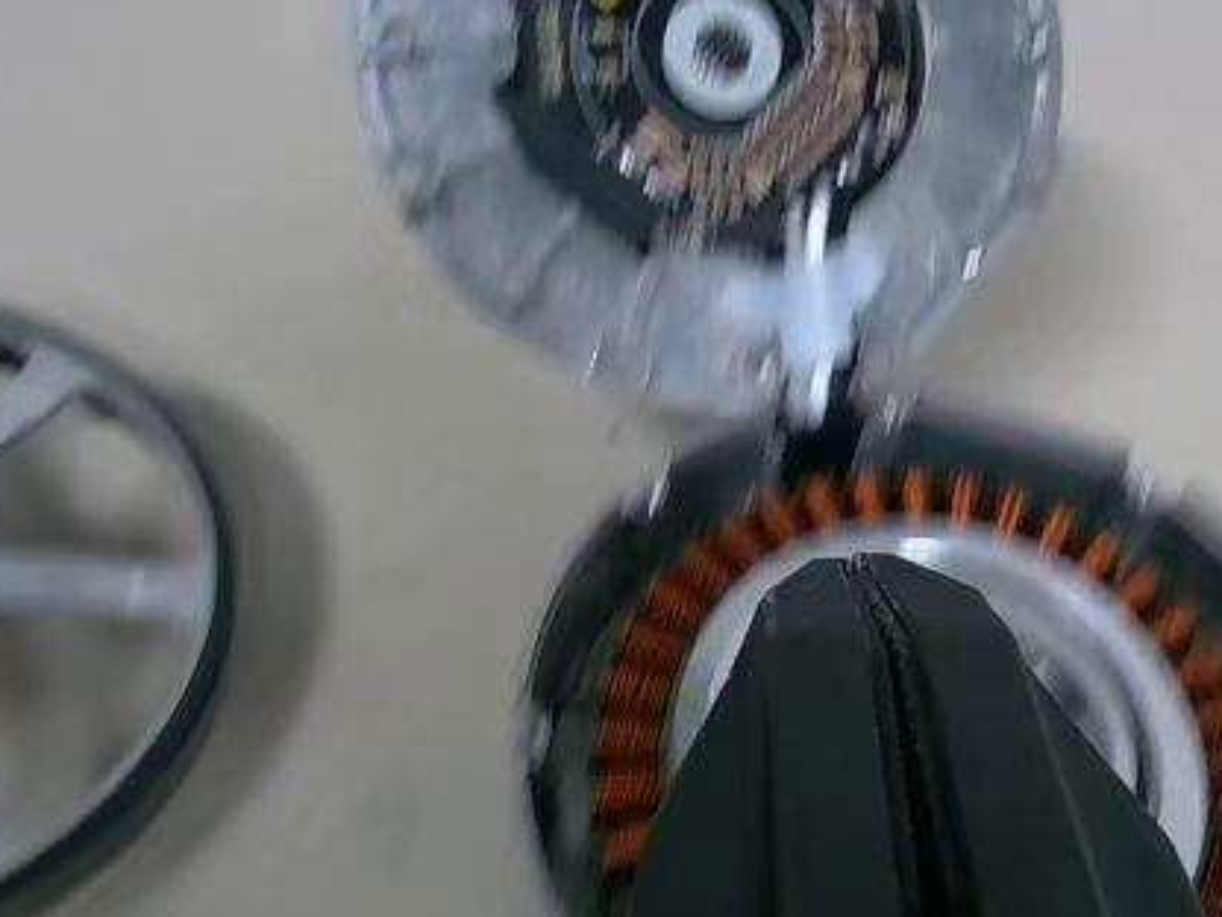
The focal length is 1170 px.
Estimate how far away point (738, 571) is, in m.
0.143
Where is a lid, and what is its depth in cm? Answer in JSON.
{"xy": [709, 22], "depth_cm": 15.1}
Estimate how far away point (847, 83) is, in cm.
15.6
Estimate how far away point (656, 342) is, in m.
0.147
